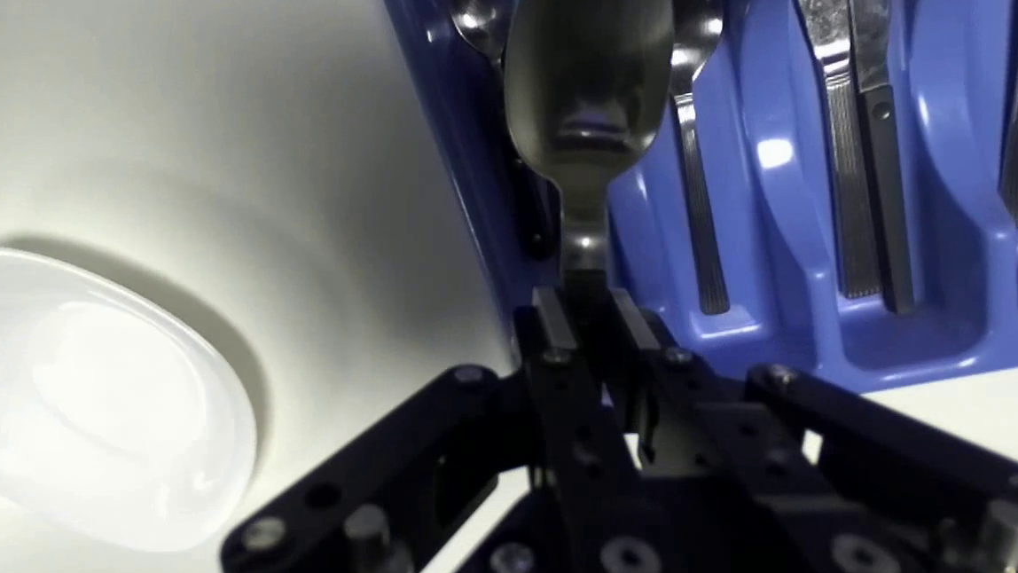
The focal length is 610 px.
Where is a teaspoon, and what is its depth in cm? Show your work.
Position in the image: (588, 107)
Edge pixels: (503, 97), (661, 113)
Apparent span = √((661 - 503)² + (113 - 97)²) = 159 px
True span ≈ 4.2 cm
Depth = focal length · true span / apparent span = 610 · 4.2 / 159 = 16.1 cm
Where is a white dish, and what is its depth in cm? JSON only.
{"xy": [102, 404], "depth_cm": 40.4}
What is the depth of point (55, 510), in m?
0.43
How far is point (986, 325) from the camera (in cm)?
26.3
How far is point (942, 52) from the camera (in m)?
0.25
